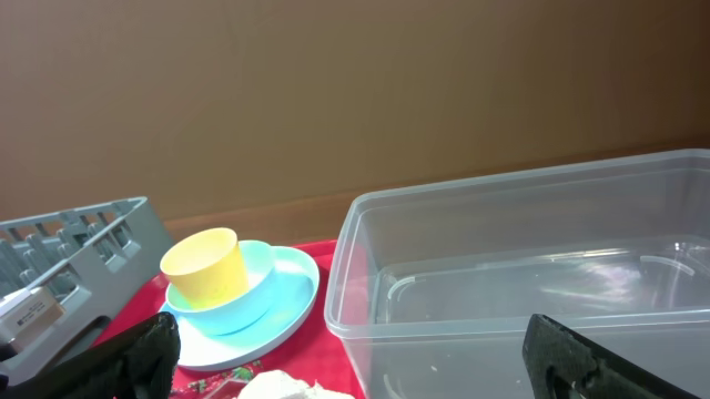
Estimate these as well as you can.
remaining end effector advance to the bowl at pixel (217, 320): 19.2 cm
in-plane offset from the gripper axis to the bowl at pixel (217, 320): Left: 13.0 cm / down: 18.0 cm
